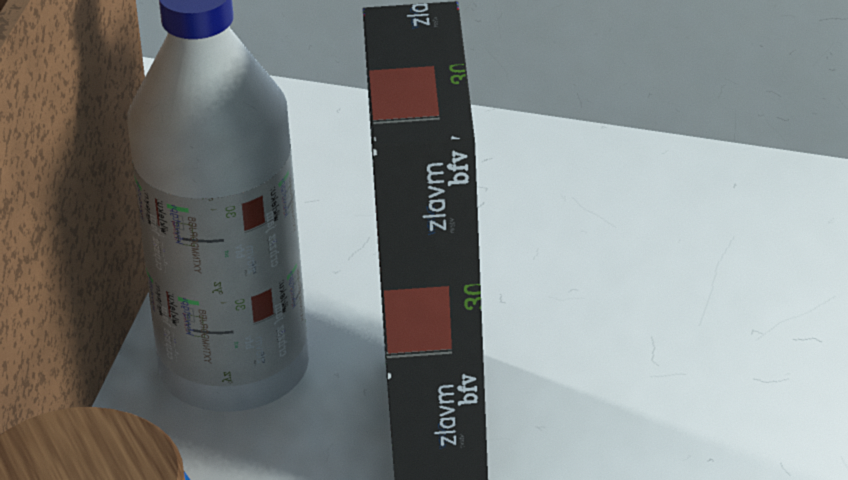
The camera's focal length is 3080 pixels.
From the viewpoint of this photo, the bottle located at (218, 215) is 1.29 meters away.
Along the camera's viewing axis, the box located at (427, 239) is 1.23 meters out.
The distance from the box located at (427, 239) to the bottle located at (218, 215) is 0.11 meters.
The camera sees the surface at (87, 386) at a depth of 1.36 meters.
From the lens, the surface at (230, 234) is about 1.30 meters away.
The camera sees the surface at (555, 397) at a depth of 1.36 meters.
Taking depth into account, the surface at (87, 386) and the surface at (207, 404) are 0.05 meters apart.
